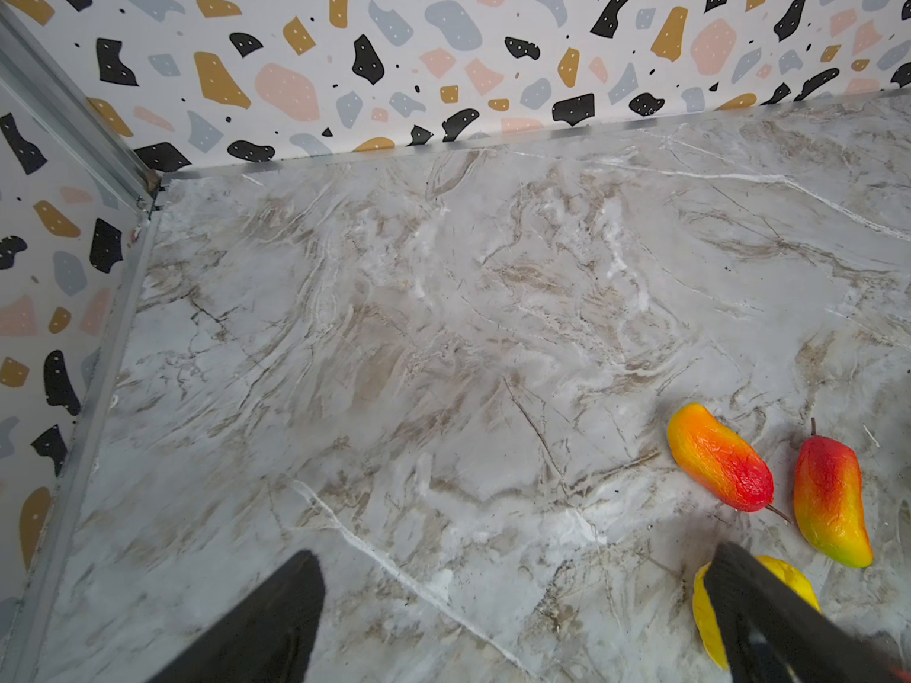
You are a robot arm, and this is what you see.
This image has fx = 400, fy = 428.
Input: Which way is the elongated red-yellow fruit at x=713, y=454, left or right of the gripper jaws?
Output: right
